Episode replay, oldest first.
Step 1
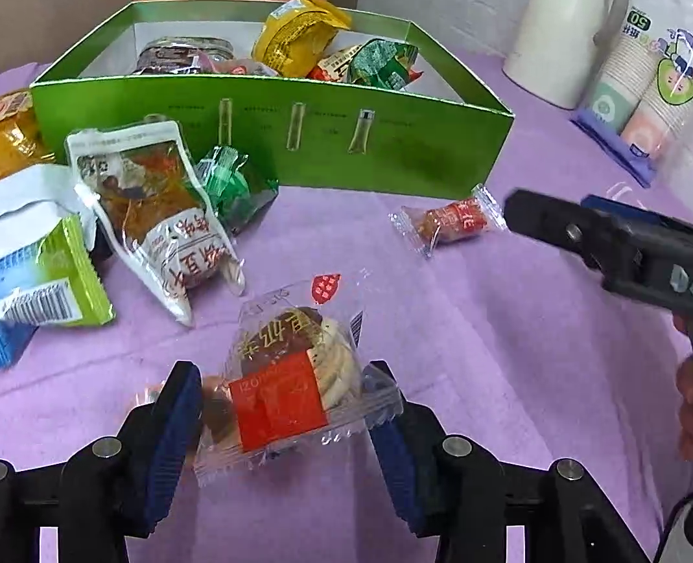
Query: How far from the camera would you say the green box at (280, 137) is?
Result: 20.1 centimetres.
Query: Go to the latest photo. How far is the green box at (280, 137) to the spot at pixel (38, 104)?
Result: 13.7 centimetres.
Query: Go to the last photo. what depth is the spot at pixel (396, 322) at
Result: 18.4 centimetres.
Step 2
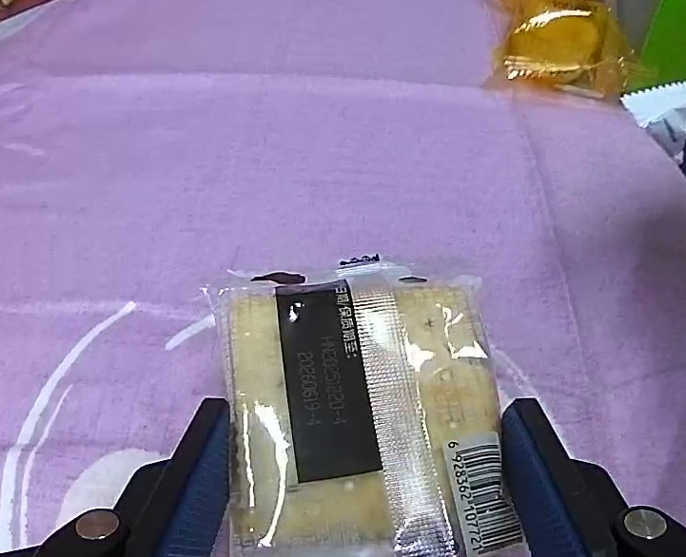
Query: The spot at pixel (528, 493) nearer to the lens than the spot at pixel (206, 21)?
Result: Yes.
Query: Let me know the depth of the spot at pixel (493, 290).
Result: 17.6 centimetres.
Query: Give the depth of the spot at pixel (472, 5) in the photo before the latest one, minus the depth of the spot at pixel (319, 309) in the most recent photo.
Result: 50.9 centimetres.
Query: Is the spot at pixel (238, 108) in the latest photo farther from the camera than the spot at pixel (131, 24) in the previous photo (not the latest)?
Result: No.
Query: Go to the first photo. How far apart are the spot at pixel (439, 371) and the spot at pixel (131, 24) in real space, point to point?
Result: 38.2 centimetres.
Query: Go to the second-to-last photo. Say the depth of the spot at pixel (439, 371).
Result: 17.2 centimetres.
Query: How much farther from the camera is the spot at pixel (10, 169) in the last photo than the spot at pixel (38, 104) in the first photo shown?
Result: 5.8 centimetres.
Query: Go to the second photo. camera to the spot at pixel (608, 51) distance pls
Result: 22.6 centimetres.
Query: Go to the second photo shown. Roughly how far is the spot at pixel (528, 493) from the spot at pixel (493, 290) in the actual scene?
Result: 8.9 centimetres.
